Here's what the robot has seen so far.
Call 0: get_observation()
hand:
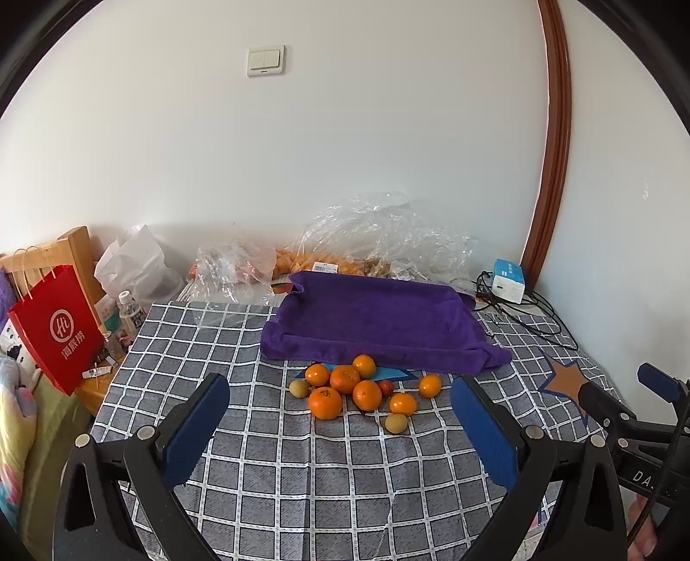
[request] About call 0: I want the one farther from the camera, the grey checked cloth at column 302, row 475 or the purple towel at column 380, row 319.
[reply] The purple towel.
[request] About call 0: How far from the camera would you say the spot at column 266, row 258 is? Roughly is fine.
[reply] 55 centimeters.
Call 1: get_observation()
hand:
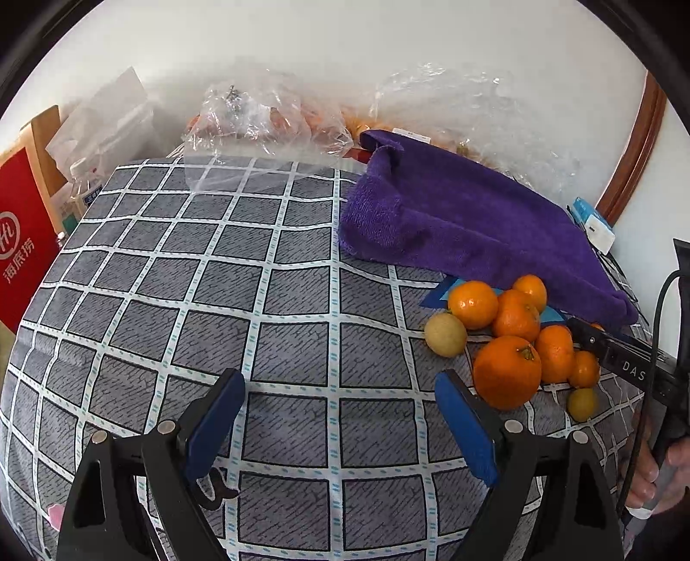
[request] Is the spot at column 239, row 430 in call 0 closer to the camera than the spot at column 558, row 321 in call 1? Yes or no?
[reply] No.
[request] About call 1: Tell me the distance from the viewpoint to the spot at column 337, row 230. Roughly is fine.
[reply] 18 centimeters.
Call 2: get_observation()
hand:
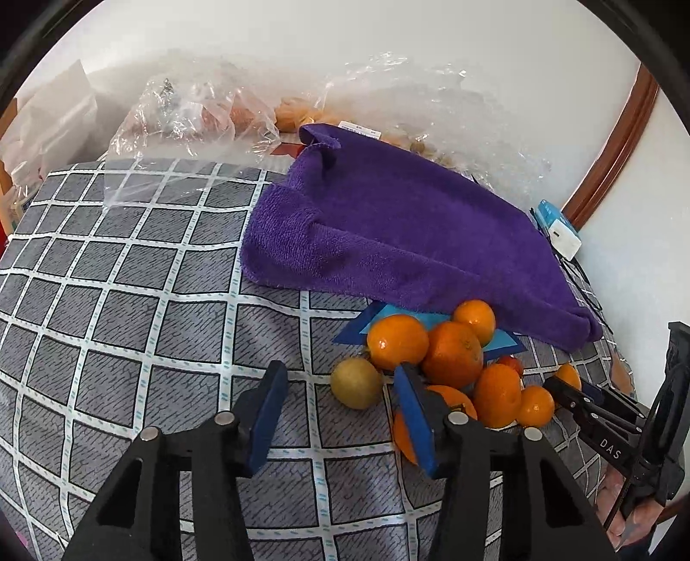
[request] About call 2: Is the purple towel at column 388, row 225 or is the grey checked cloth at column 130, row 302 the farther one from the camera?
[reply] The purple towel.
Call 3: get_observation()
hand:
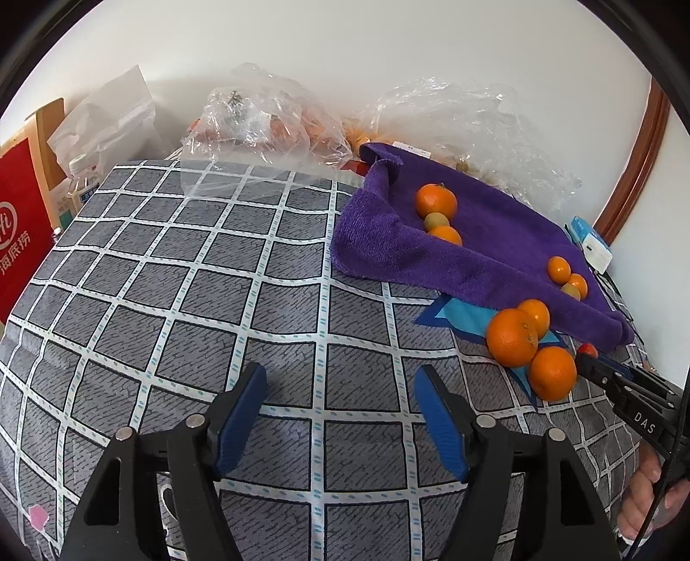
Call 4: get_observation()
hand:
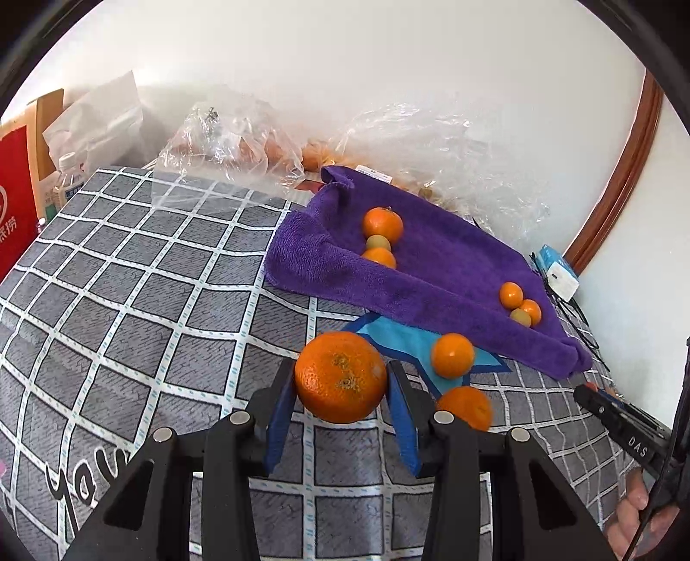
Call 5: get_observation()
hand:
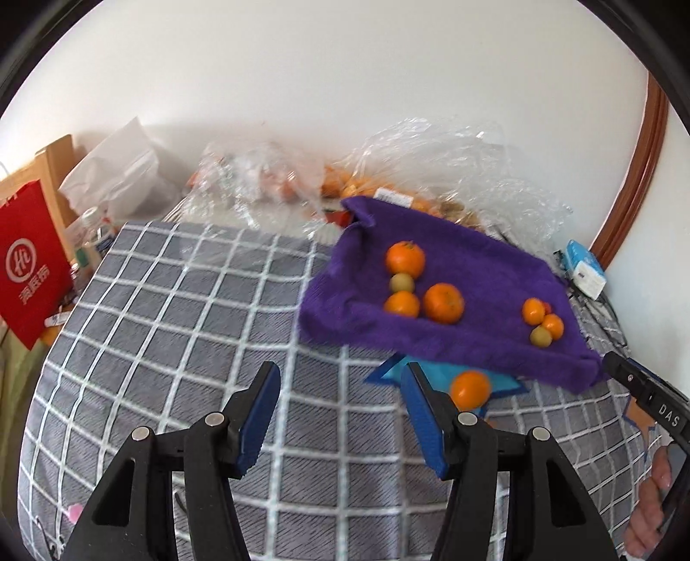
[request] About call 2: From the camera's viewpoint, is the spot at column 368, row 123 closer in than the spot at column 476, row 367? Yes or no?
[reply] No.
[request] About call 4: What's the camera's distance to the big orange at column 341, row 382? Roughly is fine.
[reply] 10 centimeters.
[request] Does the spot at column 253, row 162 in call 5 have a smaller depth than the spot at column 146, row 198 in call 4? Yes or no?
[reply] No.
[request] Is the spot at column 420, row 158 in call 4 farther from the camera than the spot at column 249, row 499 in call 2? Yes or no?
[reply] Yes.
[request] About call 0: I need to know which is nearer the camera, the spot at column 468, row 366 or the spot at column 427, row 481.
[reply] The spot at column 427, row 481.
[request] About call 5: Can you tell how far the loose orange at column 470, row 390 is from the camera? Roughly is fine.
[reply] 18 centimeters.
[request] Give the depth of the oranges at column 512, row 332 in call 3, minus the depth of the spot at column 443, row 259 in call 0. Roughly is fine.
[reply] -48 centimeters.
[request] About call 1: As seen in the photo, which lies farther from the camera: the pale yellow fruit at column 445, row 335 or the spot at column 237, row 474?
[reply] The pale yellow fruit at column 445, row 335.
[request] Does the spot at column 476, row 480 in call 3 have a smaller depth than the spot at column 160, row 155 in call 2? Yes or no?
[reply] Yes.
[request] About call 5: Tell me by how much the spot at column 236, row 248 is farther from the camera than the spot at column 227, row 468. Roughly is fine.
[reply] 21 centimeters.
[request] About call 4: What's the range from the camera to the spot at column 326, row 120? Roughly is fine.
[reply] 39 centimeters.
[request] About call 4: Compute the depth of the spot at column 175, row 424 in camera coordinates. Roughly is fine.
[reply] 10 centimeters.
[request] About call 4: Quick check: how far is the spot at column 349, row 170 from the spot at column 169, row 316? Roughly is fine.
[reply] 28 centimeters.
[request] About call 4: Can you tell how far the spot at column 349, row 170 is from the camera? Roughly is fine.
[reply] 32 centimeters.
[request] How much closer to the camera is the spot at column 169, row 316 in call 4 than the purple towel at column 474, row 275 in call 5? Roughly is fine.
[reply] 18 centimeters.
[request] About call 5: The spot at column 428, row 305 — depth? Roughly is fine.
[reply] 23 centimeters.
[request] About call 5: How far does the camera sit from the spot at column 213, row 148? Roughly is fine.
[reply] 30 centimeters.
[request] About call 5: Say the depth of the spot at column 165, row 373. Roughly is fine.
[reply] 16 centimeters.
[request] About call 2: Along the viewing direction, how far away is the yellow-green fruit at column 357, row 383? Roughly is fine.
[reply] 12 centimeters.
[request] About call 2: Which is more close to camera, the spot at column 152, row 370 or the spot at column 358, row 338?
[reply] The spot at column 152, row 370.
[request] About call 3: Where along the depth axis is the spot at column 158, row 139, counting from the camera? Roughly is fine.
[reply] 31 centimeters.
